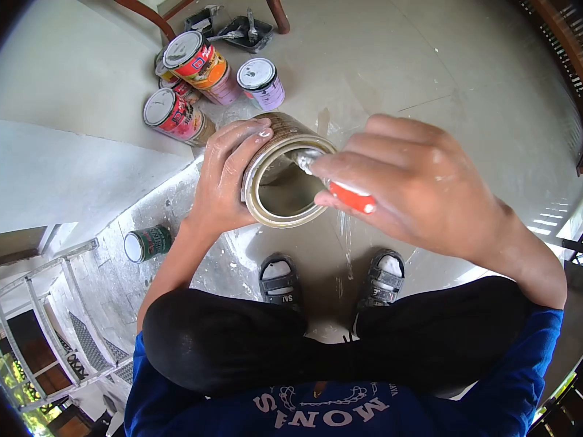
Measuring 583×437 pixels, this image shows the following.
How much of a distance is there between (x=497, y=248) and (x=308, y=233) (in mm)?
511

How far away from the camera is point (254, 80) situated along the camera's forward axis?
45.3 centimetres

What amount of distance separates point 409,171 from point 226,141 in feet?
0.48

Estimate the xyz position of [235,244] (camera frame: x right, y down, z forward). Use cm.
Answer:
(-16.5, 7.6, 63.7)

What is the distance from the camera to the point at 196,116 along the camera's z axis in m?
0.49

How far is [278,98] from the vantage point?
0.55 m

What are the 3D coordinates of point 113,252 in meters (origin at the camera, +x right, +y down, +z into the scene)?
(-0.795, 0.150, 0.755)

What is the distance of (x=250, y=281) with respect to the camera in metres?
0.65

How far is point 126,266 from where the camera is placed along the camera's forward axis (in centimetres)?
74.7

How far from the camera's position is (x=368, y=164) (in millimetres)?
110

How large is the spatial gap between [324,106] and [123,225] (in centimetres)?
86.6

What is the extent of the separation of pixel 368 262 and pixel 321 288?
6.10 inches

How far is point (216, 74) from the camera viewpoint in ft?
1.46

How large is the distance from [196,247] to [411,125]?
0.26 meters

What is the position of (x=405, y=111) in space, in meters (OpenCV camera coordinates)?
(0.329, -0.313, 0.535)

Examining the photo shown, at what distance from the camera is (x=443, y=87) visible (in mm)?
503

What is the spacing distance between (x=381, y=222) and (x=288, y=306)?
18.18 inches

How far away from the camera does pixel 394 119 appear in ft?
0.38
